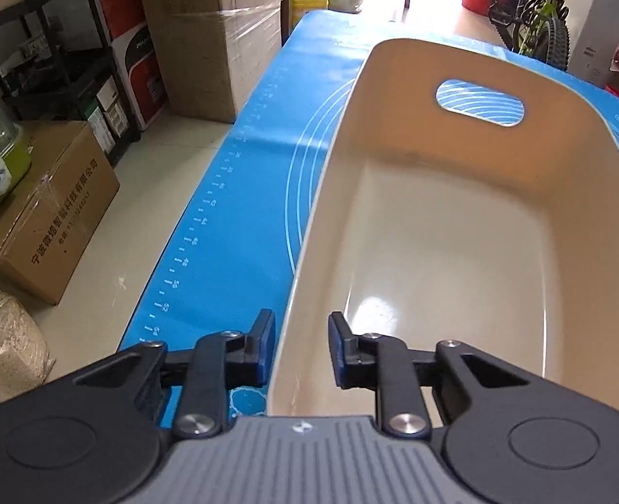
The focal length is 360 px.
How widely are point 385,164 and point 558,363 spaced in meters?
0.225

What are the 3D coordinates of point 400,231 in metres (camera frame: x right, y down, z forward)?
(0.073, -0.016, 0.282)

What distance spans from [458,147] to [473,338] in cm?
17.0

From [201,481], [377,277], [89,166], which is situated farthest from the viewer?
[89,166]

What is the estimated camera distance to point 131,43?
0.780 m

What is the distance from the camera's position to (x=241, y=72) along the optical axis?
906 millimetres

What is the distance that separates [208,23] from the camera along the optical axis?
0.736 metres

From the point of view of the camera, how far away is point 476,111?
372 mm

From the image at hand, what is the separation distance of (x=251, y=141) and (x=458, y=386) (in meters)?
0.306

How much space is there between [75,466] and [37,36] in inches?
43.38

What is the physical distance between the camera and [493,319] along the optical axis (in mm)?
241

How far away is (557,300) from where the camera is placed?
238 millimetres

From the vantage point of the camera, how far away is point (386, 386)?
2.91 inches

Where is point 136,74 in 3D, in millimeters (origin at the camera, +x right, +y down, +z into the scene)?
(-502, -508, 864)

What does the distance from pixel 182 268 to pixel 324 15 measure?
0.478 metres

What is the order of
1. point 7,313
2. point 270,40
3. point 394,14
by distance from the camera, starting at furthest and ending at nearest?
1. point 394,14
2. point 270,40
3. point 7,313

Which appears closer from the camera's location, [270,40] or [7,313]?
[7,313]

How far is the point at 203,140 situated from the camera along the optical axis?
0.985 m

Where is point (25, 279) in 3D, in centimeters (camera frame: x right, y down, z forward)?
(-60.9, 6.8, 59.6)

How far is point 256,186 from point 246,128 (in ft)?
0.262

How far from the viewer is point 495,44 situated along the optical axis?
4.682 ft

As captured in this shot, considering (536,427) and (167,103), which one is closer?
(536,427)

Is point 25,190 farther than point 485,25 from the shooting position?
No
